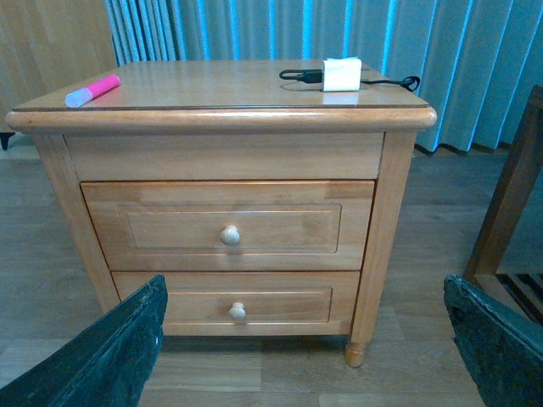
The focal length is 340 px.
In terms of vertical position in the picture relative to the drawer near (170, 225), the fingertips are further down.
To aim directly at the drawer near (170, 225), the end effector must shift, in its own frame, down.
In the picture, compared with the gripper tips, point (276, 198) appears higher.
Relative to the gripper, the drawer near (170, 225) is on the left.
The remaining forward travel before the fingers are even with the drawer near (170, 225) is 11.9 inches.
